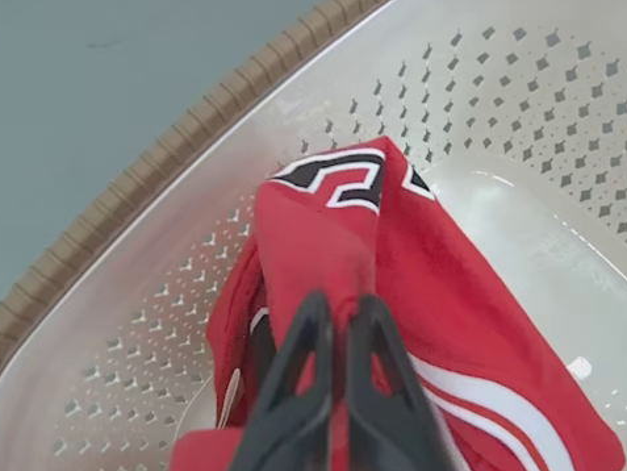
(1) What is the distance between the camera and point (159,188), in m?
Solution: 0.192
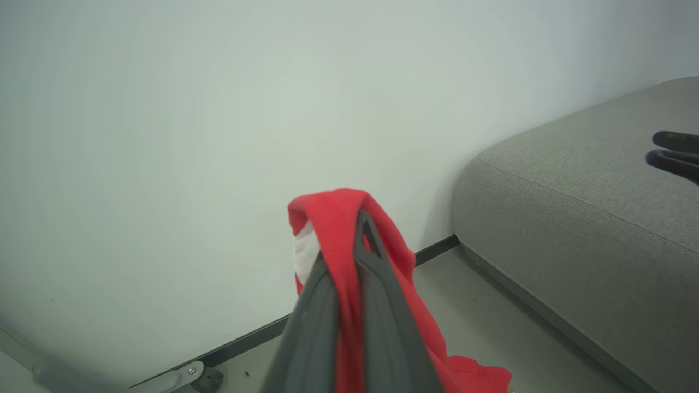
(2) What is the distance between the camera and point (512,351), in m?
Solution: 0.537
